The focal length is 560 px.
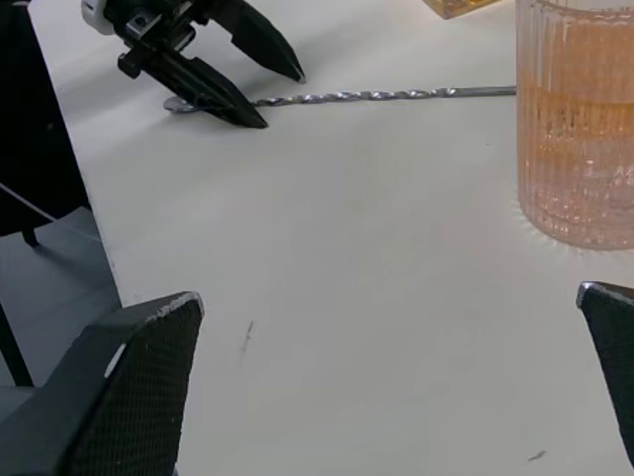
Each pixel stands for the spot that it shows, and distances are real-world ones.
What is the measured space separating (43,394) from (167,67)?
28.9 cm

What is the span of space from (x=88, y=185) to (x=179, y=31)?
0.341 feet

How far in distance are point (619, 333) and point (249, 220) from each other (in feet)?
0.678

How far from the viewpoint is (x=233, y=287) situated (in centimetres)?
24.7

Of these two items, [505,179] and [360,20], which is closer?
[505,179]

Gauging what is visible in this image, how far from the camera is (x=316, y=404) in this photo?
197mm

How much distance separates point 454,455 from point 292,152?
0.187 metres

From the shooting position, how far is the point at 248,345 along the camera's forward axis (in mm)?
222

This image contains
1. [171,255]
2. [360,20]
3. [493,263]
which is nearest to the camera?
[493,263]

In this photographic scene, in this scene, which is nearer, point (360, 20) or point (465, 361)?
point (465, 361)

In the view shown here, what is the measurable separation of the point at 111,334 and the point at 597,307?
79 millimetres

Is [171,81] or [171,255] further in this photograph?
[171,81]

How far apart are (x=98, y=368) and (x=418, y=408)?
140mm

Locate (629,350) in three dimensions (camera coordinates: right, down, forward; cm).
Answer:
(4.9, 1.8, 8.5)

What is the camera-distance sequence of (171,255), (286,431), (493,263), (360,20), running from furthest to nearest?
(360,20) > (171,255) > (493,263) > (286,431)

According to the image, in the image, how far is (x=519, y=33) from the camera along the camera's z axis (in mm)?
185

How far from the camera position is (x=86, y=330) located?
0.076 metres

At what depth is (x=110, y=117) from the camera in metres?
0.384

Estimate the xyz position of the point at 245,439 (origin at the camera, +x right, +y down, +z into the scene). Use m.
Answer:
(-0.025, 0.071, 0.193)

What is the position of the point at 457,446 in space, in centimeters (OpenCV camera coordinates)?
(4.5, 6.7, 17.4)

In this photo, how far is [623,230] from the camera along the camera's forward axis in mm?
204

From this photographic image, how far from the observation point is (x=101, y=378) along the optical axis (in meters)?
0.066

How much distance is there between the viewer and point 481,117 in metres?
0.290
